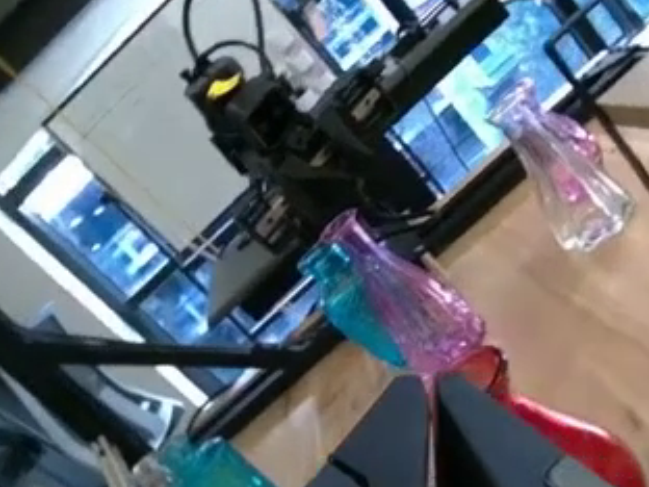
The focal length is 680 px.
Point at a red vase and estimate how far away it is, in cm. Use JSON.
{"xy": [583, 440], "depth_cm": 29.9}
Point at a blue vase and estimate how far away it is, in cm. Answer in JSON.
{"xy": [329, 265], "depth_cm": 57.4}
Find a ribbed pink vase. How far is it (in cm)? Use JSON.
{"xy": [429, 319], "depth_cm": 53.3}
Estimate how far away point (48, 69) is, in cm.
344.3
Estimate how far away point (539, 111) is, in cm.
53.5
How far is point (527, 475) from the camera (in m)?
0.07
